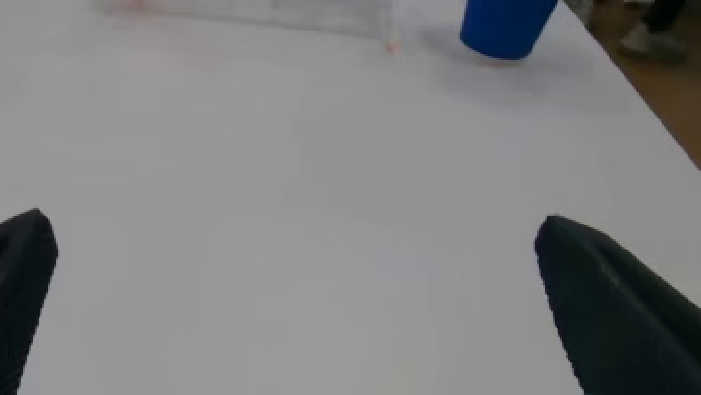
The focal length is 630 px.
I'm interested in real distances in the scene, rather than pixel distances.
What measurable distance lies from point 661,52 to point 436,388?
8.405 feet

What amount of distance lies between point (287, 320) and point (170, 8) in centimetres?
34.7

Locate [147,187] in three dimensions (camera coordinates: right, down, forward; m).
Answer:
(-0.113, -0.006, 0.339)

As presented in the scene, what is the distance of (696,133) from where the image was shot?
2142 mm

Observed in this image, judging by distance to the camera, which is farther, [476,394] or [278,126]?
[278,126]

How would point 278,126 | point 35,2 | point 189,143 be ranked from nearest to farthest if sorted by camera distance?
point 189,143, point 278,126, point 35,2

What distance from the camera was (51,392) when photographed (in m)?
0.228

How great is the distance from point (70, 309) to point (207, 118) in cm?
17.9

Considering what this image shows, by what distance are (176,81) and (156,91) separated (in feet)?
0.068

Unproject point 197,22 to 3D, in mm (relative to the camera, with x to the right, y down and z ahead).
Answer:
(-127, -145, 520)

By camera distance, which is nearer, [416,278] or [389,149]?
[416,278]

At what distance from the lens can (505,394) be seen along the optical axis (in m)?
0.277

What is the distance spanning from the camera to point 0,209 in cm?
30.2

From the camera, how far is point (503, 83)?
516mm

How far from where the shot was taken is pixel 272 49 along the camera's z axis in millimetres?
500

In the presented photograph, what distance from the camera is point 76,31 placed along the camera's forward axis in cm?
47.1

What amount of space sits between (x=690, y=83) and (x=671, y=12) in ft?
0.868

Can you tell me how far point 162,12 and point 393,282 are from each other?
33.7cm

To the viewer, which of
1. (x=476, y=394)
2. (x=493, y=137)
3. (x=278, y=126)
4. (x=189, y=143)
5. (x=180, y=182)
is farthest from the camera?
(x=493, y=137)

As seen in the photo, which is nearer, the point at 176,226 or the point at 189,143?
the point at 176,226

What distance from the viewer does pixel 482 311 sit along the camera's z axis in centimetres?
31.5

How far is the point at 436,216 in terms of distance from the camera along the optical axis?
368 millimetres

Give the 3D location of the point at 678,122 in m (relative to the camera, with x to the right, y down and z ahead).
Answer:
(1.018, -0.227, 2.182)
